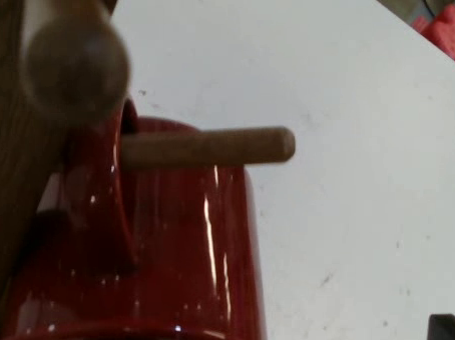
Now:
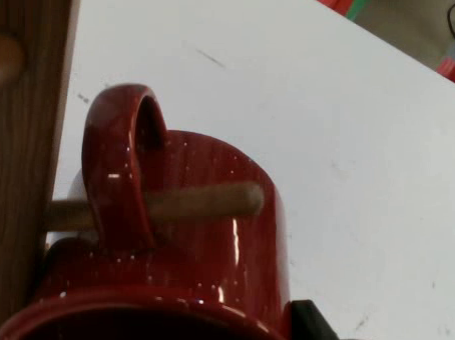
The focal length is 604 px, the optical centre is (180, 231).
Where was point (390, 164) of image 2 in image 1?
[364, 122]
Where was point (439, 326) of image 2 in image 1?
[400, 286]
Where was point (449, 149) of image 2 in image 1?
[421, 111]
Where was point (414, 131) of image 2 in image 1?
[389, 90]
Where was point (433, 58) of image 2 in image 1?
[400, 16]
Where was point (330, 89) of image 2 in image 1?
[310, 39]
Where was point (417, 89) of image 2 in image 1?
[394, 46]
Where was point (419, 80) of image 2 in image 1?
[397, 37]
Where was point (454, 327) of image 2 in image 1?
[414, 287]
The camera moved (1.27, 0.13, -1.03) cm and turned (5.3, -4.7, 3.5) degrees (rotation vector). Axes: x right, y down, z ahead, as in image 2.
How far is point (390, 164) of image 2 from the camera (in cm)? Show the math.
In image 1: (364, 122)
Lens distortion: small
With the camera's turn undone = (364, 122) rotated by (-5.3, 4.7, -3.5) degrees = (411, 164)
Parallax in x = 411 - 390 = 21 px
Pixels from centre = 411 - 180 = 231 px
Depth = (focal length * move right - pixels from centre * move ahead) / parallax = (604 * 1.27 - 231 * (-1.03)) / 21 = (767.08 - (-237.93)) / 21 = 1005.01 / 21 = 47.9 cm
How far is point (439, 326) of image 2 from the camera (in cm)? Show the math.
In image 1: (400, 286)
Lens distortion: small
With the camera's turn undone = (400, 286) rotated by (-5.3, 4.7, -3.5) degrees = (466, 330)
Parallax in x = 466 - 439 = 27 px
Pixels from centre = 466 - 180 = 286 px
Depth = (focal length * move right - pixels from centre * move ahead) / parallax = (604 * 1.27 - 286 * (-1.03)) / 27 = (767.08 - (-294.58)) / 27 = 1061.66 / 27 = 39.3 cm
